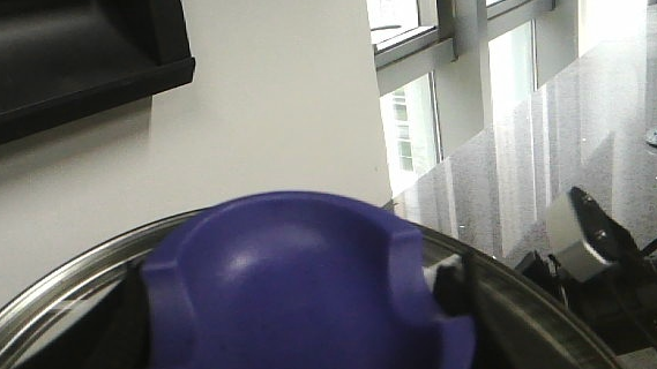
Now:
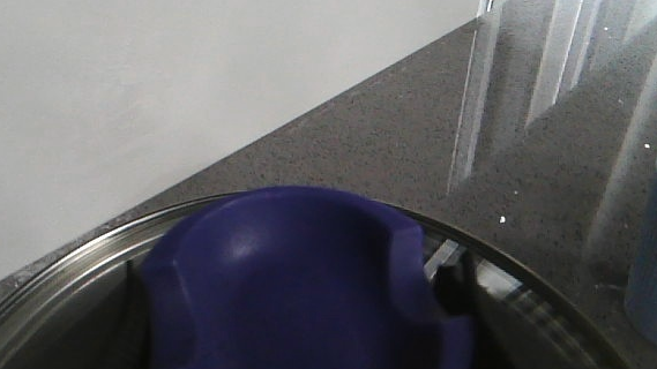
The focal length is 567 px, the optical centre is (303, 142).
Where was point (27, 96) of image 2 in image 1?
hidden
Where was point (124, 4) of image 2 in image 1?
hidden
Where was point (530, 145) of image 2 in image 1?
hidden
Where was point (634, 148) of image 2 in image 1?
hidden
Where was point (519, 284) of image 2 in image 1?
on the gripper
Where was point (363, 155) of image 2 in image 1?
hidden
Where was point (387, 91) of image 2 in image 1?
hidden
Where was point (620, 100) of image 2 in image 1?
[497, 256]
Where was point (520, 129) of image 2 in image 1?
hidden
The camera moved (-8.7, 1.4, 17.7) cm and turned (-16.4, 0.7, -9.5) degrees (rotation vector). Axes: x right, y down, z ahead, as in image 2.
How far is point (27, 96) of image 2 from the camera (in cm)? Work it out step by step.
Match in image 1: hidden, so can't triangulate
Depth ≈ 34.2 cm
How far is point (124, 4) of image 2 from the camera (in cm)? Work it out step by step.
Match in image 1: hidden, so can't triangulate
Depth ≈ 36.3 cm
